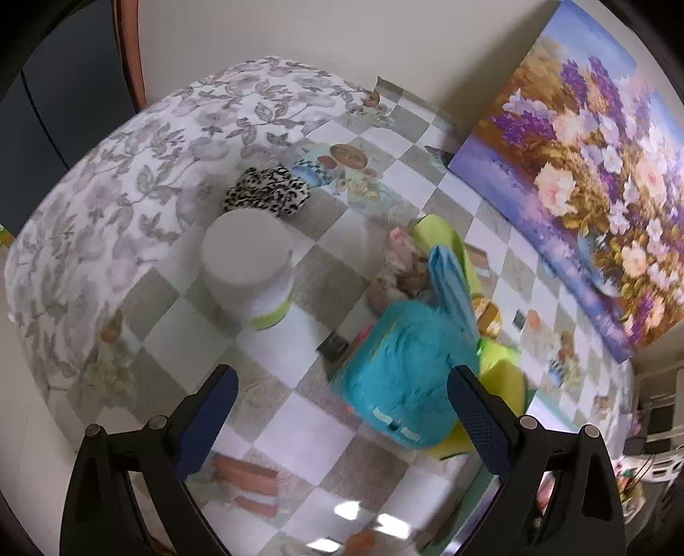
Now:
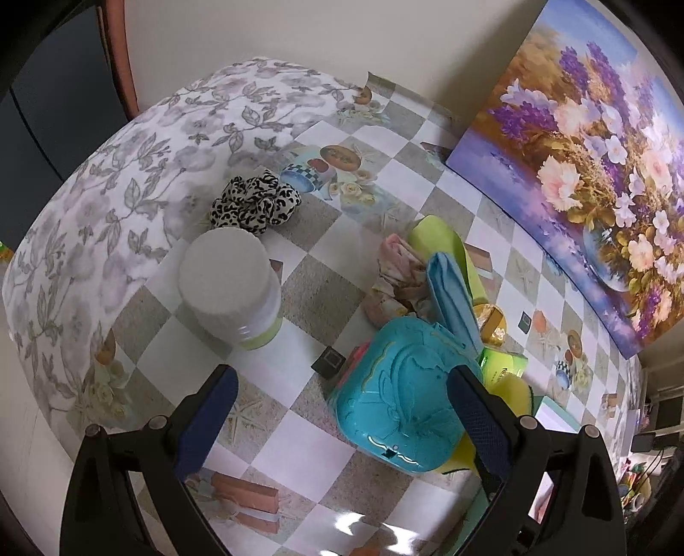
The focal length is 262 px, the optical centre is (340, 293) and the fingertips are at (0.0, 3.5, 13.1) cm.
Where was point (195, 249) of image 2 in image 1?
[218, 226]
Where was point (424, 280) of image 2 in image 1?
[425, 271]
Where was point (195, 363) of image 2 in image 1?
[203, 342]
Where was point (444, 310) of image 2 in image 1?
[444, 299]
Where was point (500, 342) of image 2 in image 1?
[496, 335]
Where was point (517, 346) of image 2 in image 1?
[512, 341]
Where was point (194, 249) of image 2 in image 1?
[218, 227]
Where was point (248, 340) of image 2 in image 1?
[260, 318]
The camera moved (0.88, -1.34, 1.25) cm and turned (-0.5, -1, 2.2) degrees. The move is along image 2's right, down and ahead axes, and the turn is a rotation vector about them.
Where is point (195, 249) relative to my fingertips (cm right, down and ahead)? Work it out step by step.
In image 1: (218, 226)
Lens distortion: too large to triangulate
Estimated depth ~ 12.0 cm
Right of the camera ~ -7.6 cm
Down from the camera ~ -2.3 cm
Offset = (right, down, depth) - fingertips = (-7.6, -2.3, 12.0) - (0.0, 3.5, 13.1) = (-7.6, -5.8, -1.1) cm
Would the fingertips close on that exact spot? no
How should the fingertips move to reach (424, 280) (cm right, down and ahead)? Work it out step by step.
In image 1: (425, 271)
Lens distortion: small
Without the rotation = (425, 271) rotated by (0.5, 1, -2.2) degrees = (429, 265)
Parallax in y = 265 - 280 = -15 px
Pixels from centre = 265 - 293 = -28 px
Depth = (focal length * move down - pixels from centre * move ahead) / parallax = (262 * (-1.34) - (-28) * 1.25) / (-15) = (-351.08 - (-35)) / (-15) = -316.08 / (-15) = 21.1 cm
Right of the camera ~ 7.0 cm
Down from the camera ~ -1.1 cm
Offset = (right, down, depth) - fingertips = (7.0, -1.1, 21.1) - (0.0, 3.5, 13.1) = (7.0, -4.6, 8.0) cm
Would the fingertips close on that exact spot? no
